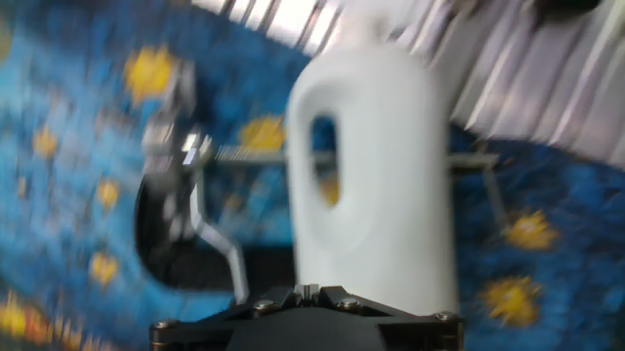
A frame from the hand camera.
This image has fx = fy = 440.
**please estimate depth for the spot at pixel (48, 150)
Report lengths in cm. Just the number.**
43.2

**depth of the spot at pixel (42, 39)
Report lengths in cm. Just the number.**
42.8

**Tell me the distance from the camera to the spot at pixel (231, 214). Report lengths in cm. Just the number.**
42.8

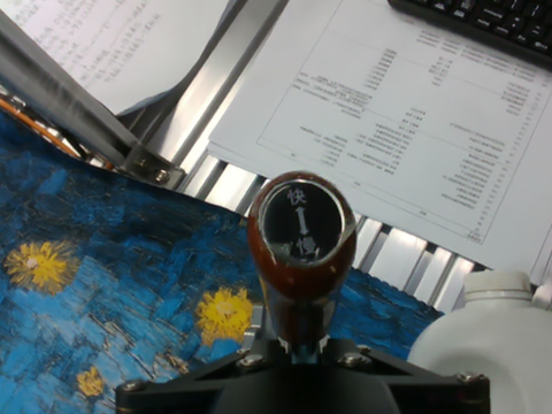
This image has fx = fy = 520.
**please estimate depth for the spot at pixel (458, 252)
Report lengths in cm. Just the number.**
40.8

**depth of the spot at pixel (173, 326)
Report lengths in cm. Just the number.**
43.2

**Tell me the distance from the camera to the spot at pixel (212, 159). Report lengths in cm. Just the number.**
47.9

